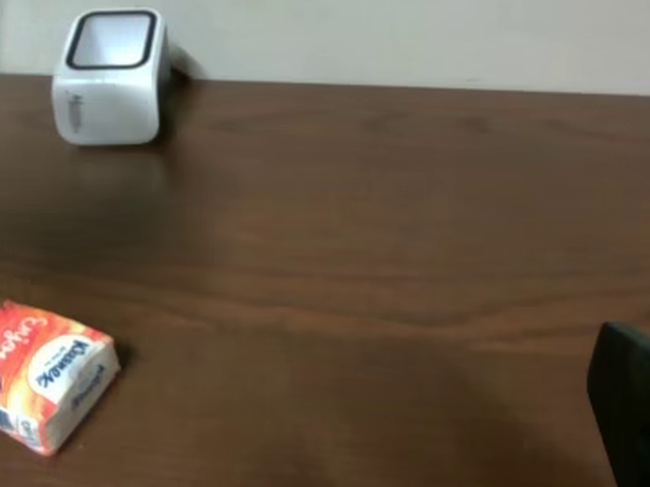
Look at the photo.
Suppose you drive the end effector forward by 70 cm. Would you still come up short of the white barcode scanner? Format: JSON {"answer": false}
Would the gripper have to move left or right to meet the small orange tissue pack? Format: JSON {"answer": "left"}
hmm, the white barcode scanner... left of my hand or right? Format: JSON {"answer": "left"}
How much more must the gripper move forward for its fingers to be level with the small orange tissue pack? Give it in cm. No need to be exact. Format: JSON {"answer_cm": 14}
